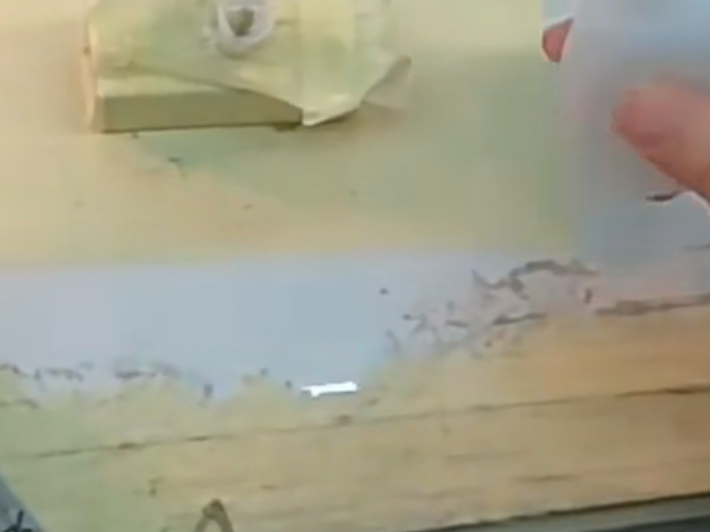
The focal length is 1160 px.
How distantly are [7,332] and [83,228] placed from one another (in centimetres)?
3.7

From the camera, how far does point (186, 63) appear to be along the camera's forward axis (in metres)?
0.30

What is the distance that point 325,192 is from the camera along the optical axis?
33.9 cm

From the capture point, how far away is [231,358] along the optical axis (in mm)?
328

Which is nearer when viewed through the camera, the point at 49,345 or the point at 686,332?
the point at 49,345

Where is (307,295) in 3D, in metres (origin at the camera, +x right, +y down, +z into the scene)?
(-0.014, 0.009, 0.336)

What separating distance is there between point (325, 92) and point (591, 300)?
0.347 ft

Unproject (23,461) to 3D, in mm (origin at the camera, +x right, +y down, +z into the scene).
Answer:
(-91, 54, 310)

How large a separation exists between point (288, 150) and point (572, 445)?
0.12m

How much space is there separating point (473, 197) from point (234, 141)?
7.2cm

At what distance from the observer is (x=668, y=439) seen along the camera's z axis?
0.35 m

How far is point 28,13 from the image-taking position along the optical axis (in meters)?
0.33

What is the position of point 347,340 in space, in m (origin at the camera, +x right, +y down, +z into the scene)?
(-0.003, 0.022, 0.336)

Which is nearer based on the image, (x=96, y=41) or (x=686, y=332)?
(x=96, y=41)

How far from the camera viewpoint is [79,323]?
0.32 m

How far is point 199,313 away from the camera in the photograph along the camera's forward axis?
328 mm

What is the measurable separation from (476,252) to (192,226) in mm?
84

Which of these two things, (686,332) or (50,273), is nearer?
(50,273)

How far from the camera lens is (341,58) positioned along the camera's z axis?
312mm

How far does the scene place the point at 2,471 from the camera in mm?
308

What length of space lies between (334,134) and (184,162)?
0.146ft
